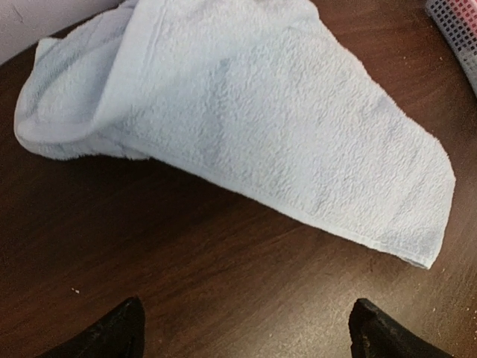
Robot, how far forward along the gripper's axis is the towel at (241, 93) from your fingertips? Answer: 7.0 centimeters
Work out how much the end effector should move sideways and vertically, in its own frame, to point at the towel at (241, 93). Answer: left 0.4 centimeters and up 8.0 centimeters
